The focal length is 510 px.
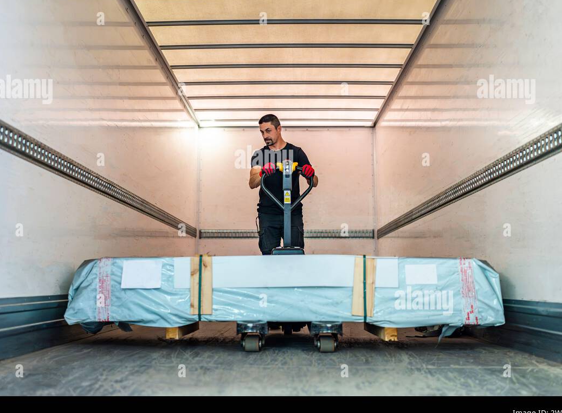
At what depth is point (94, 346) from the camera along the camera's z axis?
3578 mm

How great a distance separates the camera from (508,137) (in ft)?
12.2

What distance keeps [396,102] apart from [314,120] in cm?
196

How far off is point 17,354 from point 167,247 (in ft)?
14.2

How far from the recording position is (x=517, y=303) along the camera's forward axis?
351 centimetres

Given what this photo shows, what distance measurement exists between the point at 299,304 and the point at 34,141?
2.03 metres

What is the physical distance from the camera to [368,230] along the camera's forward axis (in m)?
9.30

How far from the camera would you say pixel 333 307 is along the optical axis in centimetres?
337

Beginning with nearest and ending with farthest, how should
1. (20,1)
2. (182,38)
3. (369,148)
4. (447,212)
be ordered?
(20,1), (447,212), (182,38), (369,148)

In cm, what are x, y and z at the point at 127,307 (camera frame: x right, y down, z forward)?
(-103, 68, 343)

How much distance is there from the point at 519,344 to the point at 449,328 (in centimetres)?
48

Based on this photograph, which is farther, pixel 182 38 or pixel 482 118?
pixel 182 38

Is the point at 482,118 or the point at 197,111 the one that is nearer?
the point at 482,118

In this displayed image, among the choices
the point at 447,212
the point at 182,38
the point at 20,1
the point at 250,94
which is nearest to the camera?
the point at 20,1

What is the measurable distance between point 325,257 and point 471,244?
1739mm

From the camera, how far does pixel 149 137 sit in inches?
245

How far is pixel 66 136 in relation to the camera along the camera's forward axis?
148 inches

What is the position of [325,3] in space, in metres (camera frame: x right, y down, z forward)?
(0.48, -2.17, 5.38)

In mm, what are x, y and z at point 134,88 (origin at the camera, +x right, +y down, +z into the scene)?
(-1623, -1302, 5524)

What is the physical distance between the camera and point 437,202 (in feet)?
18.1

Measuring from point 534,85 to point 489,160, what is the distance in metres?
0.87

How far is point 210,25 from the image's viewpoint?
572 centimetres
